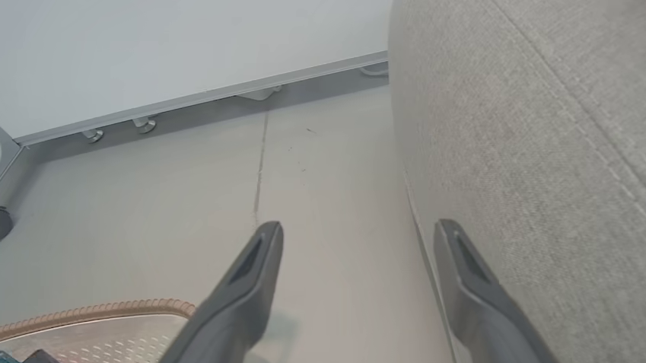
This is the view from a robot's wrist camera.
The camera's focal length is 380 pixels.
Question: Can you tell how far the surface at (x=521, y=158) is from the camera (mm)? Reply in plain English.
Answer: In camera coordinates, the surface at (x=521, y=158) has a depth of 140 mm.

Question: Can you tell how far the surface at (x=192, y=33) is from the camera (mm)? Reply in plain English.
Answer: In camera coordinates, the surface at (x=192, y=33) has a depth of 638 mm.

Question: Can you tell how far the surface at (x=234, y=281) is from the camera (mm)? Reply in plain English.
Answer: In camera coordinates, the surface at (x=234, y=281) has a depth of 88 mm.

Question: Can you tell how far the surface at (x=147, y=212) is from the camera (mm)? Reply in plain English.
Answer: In camera coordinates, the surface at (x=147, y=212) has a depth of 656 mm.

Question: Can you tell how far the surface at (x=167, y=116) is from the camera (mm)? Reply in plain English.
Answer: In camera coordinates, the surface at (x=167, y=116) has a depth of 858 mm.

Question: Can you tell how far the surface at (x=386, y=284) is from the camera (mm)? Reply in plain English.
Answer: In camera coordinates, the surface at (x=386, y=284) has a depth of 464 mm.

